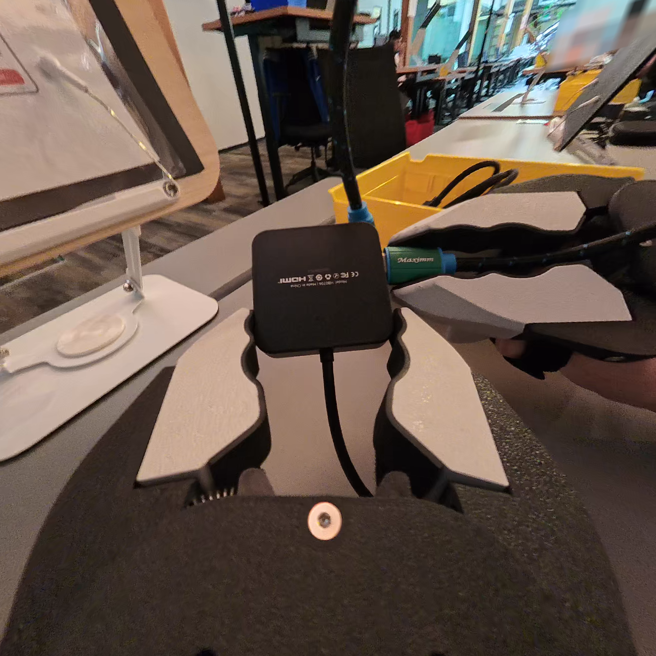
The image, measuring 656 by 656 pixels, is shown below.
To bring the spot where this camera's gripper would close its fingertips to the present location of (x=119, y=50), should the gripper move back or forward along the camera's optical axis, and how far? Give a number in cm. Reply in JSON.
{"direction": "forward", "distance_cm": 6.2}

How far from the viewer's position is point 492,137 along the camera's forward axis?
1.08m

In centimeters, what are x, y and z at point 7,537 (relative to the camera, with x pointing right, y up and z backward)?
(-19.9, -13.0, -17.1)

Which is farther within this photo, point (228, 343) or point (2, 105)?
point (2, 105)

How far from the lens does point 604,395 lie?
166 millimetres

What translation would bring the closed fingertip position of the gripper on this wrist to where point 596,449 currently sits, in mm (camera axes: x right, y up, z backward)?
(186, -92, -46)

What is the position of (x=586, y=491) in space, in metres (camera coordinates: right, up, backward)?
(0.161, -0.102, -0.172)

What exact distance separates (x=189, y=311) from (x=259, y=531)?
32.1cm

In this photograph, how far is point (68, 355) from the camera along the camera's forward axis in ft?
0.89

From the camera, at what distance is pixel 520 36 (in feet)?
14.64

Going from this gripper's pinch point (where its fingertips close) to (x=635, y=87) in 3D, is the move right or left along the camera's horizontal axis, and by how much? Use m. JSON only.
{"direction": "right", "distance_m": 1.316}

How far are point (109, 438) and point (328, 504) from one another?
55mm

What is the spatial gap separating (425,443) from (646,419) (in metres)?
0.26

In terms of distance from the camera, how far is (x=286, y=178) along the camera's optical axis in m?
3.29

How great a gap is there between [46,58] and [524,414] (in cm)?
41.1

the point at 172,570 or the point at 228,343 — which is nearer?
the point at 172,570

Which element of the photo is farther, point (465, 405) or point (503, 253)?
point (503, 253)

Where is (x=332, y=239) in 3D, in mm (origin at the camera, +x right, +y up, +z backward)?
(2, 41, -128)

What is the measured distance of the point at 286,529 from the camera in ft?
0.16

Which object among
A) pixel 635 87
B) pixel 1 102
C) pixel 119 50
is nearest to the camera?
pixel 1 102

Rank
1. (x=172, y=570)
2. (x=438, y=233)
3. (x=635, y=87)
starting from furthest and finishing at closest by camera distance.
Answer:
1. (x=635, y=87)
2. (x=438, y=233)
3. (x=172, y=570)

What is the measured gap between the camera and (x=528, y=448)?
0.219 feet

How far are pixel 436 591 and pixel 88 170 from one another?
0.28 metres

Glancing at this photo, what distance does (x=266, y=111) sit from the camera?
2091 mm

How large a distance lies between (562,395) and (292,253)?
242mm

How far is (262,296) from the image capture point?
0.395 feet

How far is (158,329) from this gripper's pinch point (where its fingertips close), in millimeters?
245
